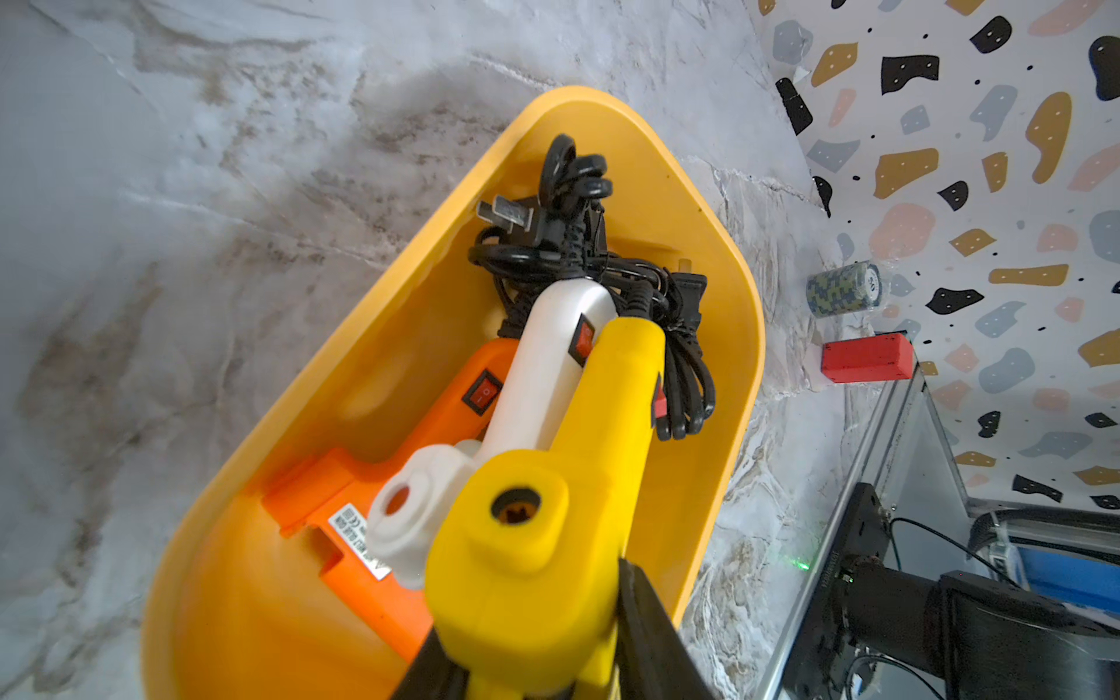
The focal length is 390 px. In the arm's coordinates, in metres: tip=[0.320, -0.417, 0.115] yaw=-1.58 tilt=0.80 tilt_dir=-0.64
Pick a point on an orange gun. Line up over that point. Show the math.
Orange gun: at (324, 494)
Spot straight below the gripper: (439, 512)
Gap right in the image ≈ -0.048 m
Gap up in the image ≈ 0.015 m
Image right, in the arm's axes = (cos(yaw), sin(yaw)) = (cos(-1.58), sin(-1.58)) = (-0.009, -1.000)
Image up, in the arm's axes = (-sin(yaw), cos(yaw)) = (1.000, -0.009)
Move = gap right × image right + gap up × image up = -0.048 × (-0.009, -1.000) + 0.015 × (1.000, -0.009) = (0.015, 0.048) m
Target = tip + move = (0.320, -0.417) + (0.015, 0.048) = (0.335, -0.369) m
Distance to move = √(0.015² + 0.048²) = 0.050 m
Lined up before the move (within 0.02 m)? 0.050 ≥ 0.02, so no
